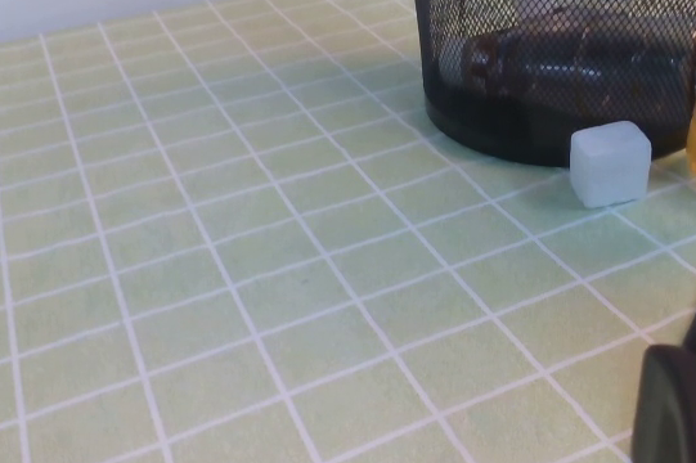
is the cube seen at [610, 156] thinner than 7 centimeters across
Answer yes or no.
Yes.
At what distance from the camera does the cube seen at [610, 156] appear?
377 millimeters.
